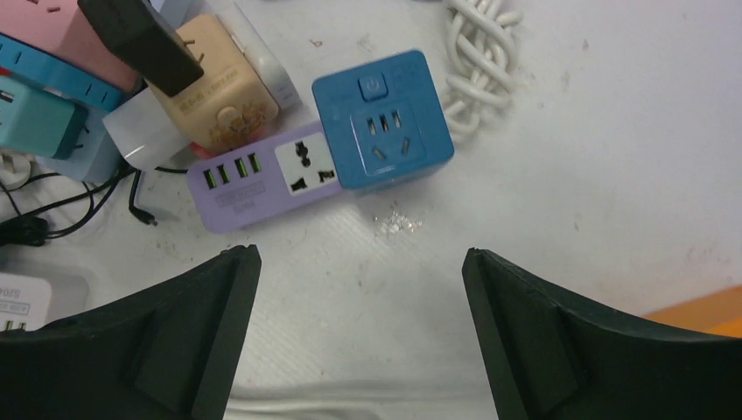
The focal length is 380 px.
To reach the blue plastic cube socket located at column 382, row 118, the hand has to go right.
The approach depth from the fingertips to the blue plastic cube socket located at column 382, row 118 is about 7.5 cm.
